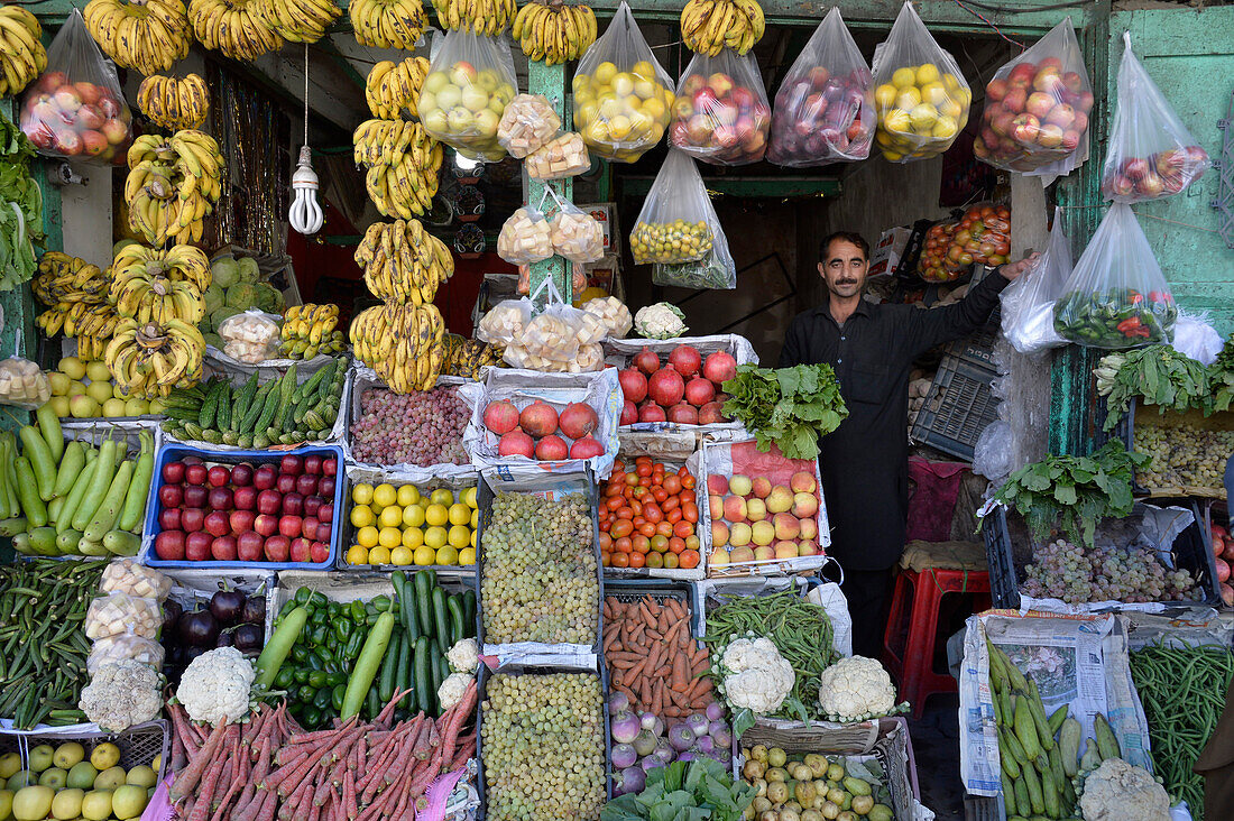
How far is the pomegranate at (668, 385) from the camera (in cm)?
347.5
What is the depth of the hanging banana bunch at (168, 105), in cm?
364.1
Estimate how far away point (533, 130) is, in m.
3.21
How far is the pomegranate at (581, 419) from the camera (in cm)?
316.2
